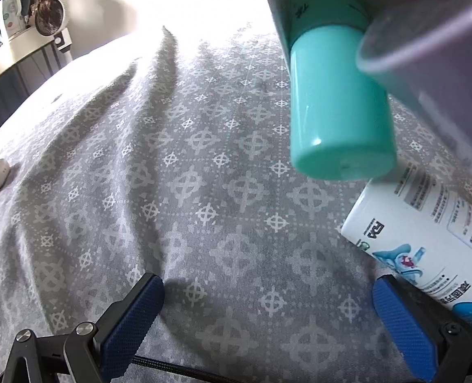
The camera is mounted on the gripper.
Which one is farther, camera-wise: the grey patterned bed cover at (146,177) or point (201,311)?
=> The grey patterned bed cover at (146,177).
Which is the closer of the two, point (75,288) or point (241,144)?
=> Point (75,288).
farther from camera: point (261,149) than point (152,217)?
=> Yes.
